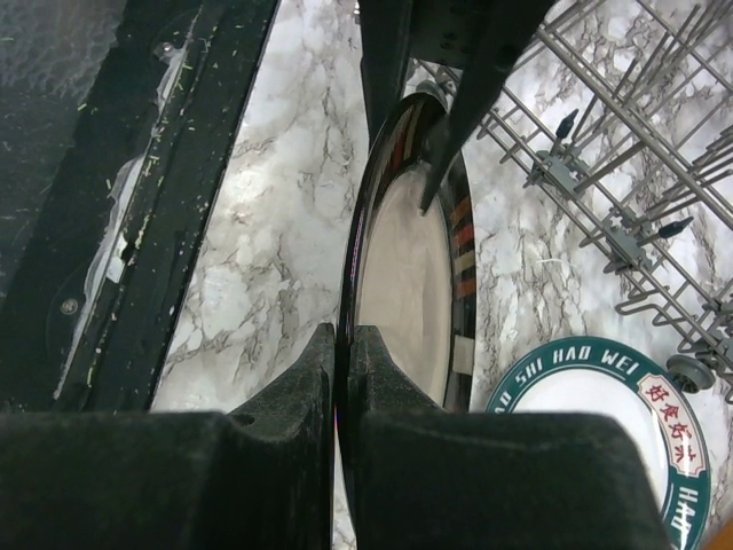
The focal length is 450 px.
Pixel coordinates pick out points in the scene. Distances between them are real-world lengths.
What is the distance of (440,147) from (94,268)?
0.296 metres

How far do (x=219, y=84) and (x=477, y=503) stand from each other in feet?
1.455

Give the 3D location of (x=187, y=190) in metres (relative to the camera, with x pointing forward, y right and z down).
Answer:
(0.380, -0.153, -0.073)

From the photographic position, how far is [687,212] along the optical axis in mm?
447

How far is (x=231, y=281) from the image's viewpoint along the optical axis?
36.8 centimetres

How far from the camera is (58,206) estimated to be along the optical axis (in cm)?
35.9

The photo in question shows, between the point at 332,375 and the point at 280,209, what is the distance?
304 millimetres

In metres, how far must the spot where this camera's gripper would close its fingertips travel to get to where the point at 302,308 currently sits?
0.227

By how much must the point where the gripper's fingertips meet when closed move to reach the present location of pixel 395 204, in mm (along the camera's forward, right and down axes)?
(62, 19, -52)

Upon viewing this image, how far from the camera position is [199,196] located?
380 mm

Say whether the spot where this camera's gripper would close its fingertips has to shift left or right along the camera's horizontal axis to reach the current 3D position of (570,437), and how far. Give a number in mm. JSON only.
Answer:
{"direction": "right", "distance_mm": 22}

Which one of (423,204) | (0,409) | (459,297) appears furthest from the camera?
(0,409)

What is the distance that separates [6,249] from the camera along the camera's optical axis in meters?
0.347

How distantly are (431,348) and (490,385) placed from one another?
0.147m

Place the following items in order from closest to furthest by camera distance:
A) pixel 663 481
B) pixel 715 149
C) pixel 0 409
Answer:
1. pixel 0 409
2. pixel 663 481
3. pixel 715 149

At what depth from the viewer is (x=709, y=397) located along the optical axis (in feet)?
1.330

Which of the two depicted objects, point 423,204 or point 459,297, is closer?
point 423,204

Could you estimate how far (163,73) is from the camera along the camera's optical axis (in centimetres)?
39.7

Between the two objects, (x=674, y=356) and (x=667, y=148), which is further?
(x=667, y=148)

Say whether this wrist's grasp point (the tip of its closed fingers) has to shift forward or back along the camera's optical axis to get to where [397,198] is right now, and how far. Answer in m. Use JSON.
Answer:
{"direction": "forward", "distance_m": 0.062}

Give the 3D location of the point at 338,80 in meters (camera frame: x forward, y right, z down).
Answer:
(0.423, -0.028, -0.185)

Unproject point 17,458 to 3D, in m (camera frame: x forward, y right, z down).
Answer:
(0.032, -0.025, 0.013)

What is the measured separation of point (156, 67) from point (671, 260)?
482 millimetres

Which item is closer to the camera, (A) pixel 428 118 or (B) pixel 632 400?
(A) pixel 428 118

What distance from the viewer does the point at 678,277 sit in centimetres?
42.8

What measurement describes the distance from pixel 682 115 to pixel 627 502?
1.883ft

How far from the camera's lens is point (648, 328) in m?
0.412
